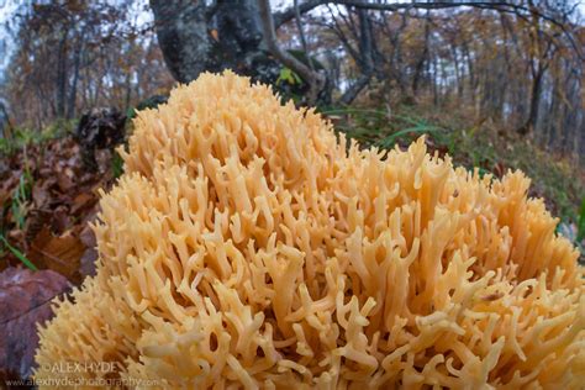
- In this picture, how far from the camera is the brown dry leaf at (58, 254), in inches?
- The camera is 27.7 in from the brown dry leaf at (58, 254).
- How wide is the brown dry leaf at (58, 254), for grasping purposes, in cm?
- I'd estimate 5.0 cm.
